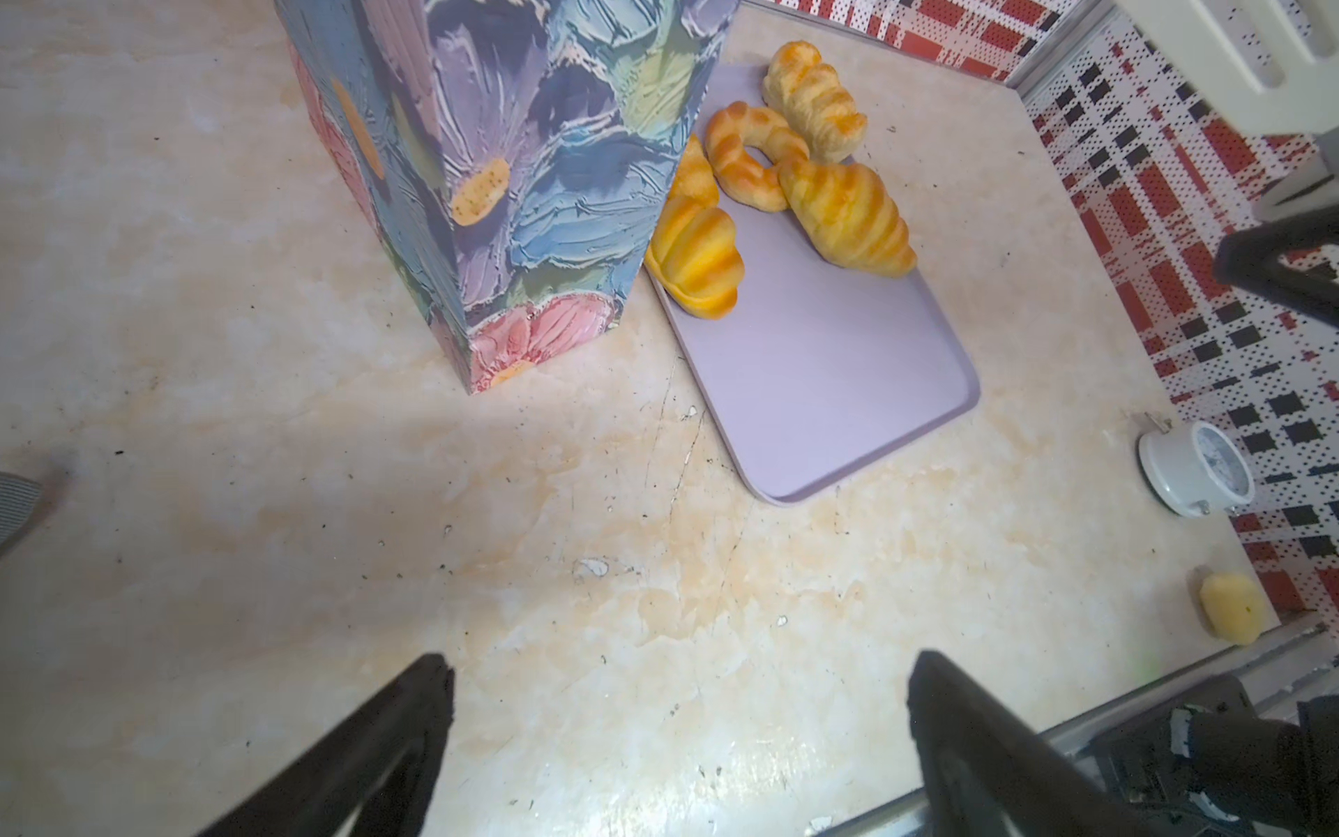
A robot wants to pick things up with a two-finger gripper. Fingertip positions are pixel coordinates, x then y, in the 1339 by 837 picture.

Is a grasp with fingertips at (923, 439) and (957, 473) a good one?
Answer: No

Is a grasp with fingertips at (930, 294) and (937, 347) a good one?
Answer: No

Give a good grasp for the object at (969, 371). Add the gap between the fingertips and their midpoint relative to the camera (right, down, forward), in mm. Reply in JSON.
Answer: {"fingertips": [[908, 414], [941, 448]], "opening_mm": 39, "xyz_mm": [208, 14, 399]}

